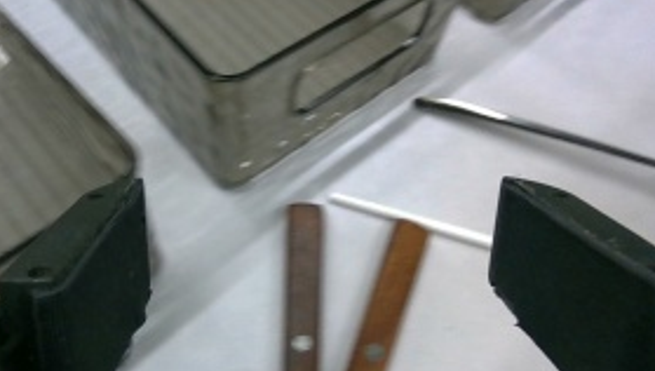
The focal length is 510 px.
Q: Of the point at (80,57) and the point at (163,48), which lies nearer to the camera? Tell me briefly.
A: I'd say the point at (163,48).
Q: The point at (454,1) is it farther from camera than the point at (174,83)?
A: yes
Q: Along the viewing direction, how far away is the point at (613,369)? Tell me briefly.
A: Roughly 77mm.
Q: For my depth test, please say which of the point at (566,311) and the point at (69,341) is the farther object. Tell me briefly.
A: The point at (566,311) is farther.
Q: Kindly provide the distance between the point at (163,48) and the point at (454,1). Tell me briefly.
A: Roughly 145mm in a straight line.
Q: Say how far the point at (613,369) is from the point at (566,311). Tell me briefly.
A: That's roughly 11mm.
